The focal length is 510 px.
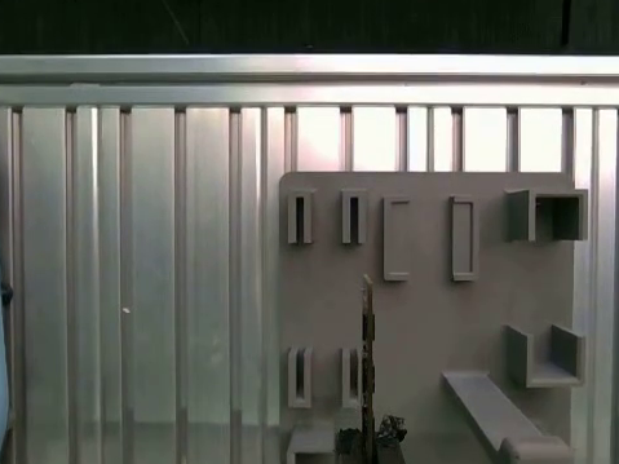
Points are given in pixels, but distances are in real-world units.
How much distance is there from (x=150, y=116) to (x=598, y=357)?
14.40 inches

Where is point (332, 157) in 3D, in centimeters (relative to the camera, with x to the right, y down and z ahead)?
(1.7, -5.3, 36.5)

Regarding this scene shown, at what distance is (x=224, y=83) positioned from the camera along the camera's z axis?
14.82 inches

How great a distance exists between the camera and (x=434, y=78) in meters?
0.362

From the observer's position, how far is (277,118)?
0.368m

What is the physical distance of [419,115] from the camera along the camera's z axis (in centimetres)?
36.3

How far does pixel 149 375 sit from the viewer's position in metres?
0.375

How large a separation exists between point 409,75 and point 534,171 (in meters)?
0.112

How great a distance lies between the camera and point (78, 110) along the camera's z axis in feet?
1.225

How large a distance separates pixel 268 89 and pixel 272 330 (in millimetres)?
172

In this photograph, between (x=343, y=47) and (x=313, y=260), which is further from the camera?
(x=343, y=47)

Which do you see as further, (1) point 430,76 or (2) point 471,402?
(1) point 430,76

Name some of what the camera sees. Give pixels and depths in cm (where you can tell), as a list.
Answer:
- ram [367, 334]
- fixture [425, 306]: 35.6 cm

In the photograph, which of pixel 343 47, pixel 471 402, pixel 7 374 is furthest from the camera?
pixel 343 47

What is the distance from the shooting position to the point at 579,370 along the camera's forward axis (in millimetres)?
315

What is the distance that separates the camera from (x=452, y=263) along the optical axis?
34.6cm

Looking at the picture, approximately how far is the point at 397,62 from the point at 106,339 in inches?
11.33

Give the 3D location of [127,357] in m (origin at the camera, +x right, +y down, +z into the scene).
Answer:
(-0.132, 0.091, 0.375)
